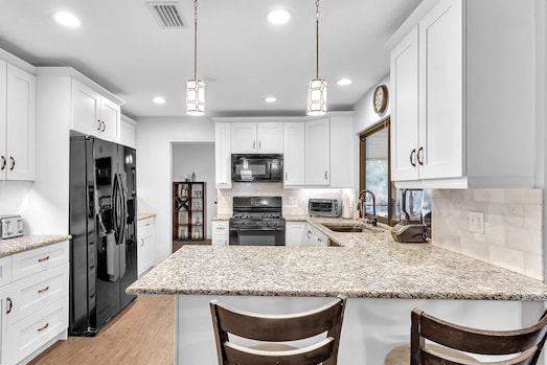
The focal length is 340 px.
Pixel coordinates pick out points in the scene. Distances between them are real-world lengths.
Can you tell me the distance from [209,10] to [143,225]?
336cm

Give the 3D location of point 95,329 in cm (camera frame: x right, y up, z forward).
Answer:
(-159, -132, 289)

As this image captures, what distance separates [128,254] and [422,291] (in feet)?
9.97

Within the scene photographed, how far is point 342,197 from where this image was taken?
5.01m

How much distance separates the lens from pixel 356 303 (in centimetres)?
146

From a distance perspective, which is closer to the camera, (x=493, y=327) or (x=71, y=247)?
(x=493, y=327)

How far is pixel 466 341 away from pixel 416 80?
4.39 feet

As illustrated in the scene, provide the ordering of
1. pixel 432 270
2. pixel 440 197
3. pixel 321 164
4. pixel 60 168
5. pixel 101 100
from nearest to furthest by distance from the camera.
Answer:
pixel 432 270
pixel 440 197
pixel 60 168
pixel 101 100
pixel 321 164

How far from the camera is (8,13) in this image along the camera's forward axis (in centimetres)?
205

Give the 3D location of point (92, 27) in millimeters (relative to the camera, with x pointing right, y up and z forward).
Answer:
(-1245, 1062, 2260)

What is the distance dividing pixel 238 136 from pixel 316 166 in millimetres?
1187

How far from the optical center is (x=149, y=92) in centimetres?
387

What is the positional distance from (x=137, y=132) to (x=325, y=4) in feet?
13.2

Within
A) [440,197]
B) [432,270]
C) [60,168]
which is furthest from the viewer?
[60,168]

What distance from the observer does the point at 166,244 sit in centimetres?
523

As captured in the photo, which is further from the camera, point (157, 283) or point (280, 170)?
point (280, 170)

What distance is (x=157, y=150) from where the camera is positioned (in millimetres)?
5247

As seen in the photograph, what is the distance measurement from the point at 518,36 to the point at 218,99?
321 cm

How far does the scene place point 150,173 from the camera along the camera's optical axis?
5.23 m

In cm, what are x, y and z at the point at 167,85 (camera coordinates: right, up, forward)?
(-114, 105, 359)

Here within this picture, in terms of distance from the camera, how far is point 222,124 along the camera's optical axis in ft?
16.0

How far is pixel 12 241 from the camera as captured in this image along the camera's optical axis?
2.45 m

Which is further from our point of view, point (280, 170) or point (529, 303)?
point (280, 170)
